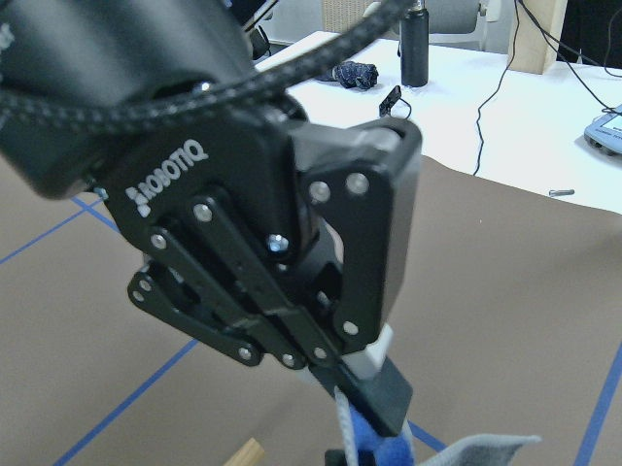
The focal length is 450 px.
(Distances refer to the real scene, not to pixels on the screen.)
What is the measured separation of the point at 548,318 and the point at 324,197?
1.605 ft

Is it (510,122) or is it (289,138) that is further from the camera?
(510,122)

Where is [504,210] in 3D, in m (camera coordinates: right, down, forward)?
(0.276, -0.031, 0.643)

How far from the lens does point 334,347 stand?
135mm

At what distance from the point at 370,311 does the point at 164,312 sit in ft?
0.255

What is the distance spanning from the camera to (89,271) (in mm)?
690

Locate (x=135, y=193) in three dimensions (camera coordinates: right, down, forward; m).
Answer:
(-0.050, -0.011, 0.128)

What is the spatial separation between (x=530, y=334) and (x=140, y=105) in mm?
499

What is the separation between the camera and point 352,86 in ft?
4.073

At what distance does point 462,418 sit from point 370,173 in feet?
1.365

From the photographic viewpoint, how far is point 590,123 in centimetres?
90.0

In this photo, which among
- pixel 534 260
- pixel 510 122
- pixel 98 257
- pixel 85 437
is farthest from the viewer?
pixel 510 122

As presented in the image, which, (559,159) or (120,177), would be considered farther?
(559,159)

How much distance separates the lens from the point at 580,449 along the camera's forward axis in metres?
0.400

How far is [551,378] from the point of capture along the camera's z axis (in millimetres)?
453

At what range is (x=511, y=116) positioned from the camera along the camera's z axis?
1.008 m

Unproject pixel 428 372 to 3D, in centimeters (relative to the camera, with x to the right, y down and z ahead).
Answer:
(12.3, 15.0, 47.9)

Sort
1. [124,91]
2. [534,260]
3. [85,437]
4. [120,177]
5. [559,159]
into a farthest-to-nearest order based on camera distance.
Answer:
[559,159]
[534,260]
[85,437]
[120,177]
[124,91]

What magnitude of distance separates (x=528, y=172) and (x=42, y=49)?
0.894 meters

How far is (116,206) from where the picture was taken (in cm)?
13.5

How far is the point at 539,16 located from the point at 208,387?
1.098 meters

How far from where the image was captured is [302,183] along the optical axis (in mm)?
105

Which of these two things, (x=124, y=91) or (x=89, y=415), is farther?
(x=89, y=415)
